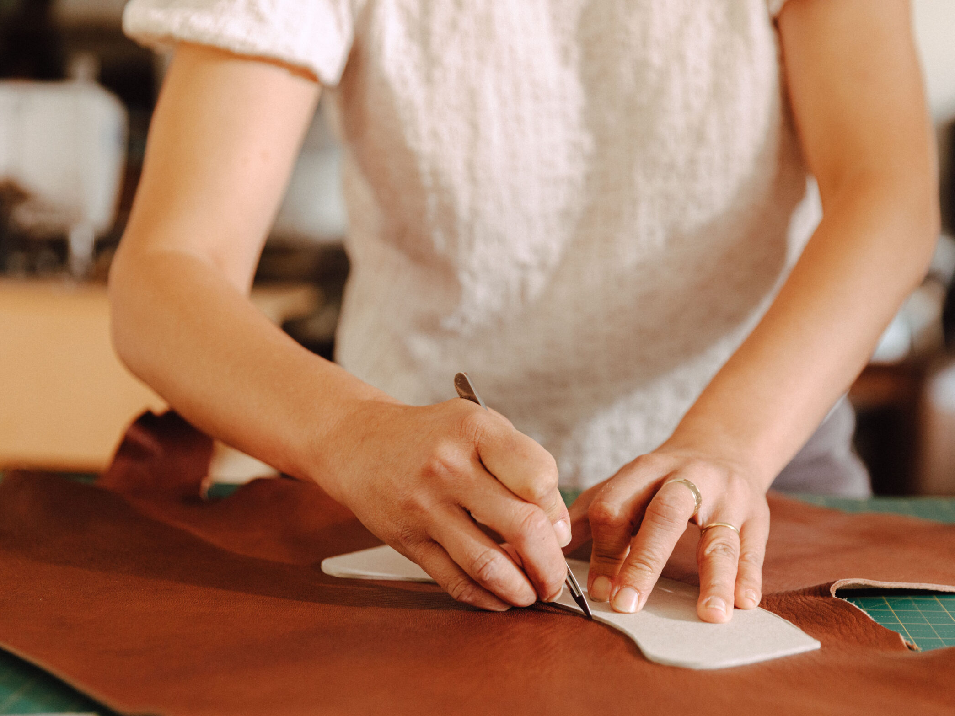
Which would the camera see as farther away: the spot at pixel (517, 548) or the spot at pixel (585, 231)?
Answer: spot at pixel (585, 231)
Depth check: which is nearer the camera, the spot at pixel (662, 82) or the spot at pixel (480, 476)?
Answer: spot at pixel (480, 476)
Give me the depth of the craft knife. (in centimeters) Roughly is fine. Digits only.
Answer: 54
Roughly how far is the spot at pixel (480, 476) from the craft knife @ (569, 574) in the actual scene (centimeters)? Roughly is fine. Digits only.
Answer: 6
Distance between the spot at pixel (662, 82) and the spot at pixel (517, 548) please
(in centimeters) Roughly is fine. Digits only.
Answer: 35
